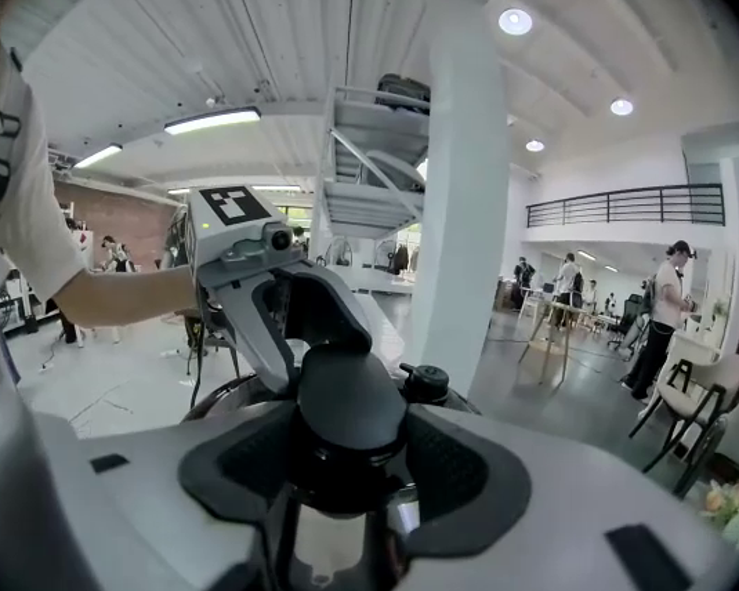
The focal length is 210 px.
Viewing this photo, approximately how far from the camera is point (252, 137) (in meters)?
2.440

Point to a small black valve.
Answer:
[428,380]

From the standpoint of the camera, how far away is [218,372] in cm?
160.2

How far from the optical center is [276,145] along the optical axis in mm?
2765

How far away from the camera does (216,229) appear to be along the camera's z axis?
0.132 metres

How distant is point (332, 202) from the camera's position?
1.126 metres

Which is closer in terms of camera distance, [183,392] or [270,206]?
[270,206]

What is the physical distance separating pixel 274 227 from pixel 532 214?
24.980 feet

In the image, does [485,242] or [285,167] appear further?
[285,167]

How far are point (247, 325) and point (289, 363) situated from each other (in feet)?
0.127

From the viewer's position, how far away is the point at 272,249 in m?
0.167

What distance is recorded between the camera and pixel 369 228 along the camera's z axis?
1944mm

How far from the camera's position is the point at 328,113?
72.9cm

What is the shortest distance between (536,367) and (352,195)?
2500mm

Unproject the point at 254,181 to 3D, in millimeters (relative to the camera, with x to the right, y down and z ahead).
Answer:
(-2374, -2439, 3743)

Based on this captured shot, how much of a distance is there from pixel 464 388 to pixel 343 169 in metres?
1.664

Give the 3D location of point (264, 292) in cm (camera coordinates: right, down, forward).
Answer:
(-8.2, -0.3, 15.1)

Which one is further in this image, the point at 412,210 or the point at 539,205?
the point at 539,205
